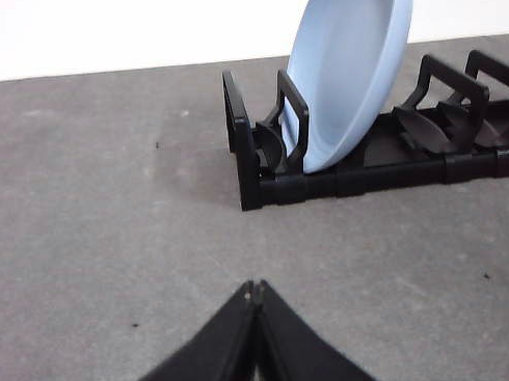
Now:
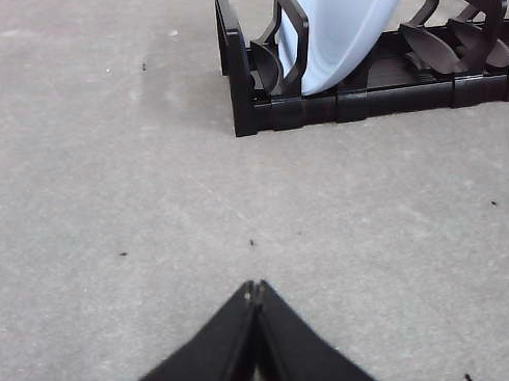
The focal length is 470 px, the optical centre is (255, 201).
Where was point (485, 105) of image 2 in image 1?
[476, 181]
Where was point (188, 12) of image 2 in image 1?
[198, 94]
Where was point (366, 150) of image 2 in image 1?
[364, 224]
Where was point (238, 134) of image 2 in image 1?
[244, 208]
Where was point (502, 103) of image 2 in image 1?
[492, 179]
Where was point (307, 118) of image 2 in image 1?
[309, 194]
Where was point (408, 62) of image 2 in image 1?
[402, 142]
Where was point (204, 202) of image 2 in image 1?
[212, 274]
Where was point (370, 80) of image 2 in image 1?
[367, 158]
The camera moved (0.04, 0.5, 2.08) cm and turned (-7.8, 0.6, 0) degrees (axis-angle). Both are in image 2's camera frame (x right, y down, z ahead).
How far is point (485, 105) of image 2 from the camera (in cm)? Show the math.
In image 1: (476, 181)
Lens distortion: small
Without the rotation = (476, 181) rotated by (7.8, -0.6, 0) degrees = (473, 116)
Disparity in x = 473 - 485 = -12 px
Pixels from centre = 473 - 255 = 218 px
Depth = (focal length * move right - pixels from centre * move ahead) / disparity = (470 * 0.04 - 218 * 2.08) / (-12) = (18.8 - 453.44) / (-12) = -434.64 / (-12) = 36.2 cm
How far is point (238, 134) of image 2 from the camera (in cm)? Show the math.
In image 1: (244, 208)
Lens distortion: small
Without the rotation = (244, 208) rotated by (7.8, -0.6, 0) degrees = (239, 144)
Disparity in y = 144 - 134 = 10 px
Pixels from centre = 144 - 201 = -57 px
Depth = (focal length * move down - pixels from centre * move ahead) / disparity = (470 * 0.5 - (-57) * 2.08) / 10 = (235 - (-118.56)) / 10 = 353.56 / 10 = 35.4 cm
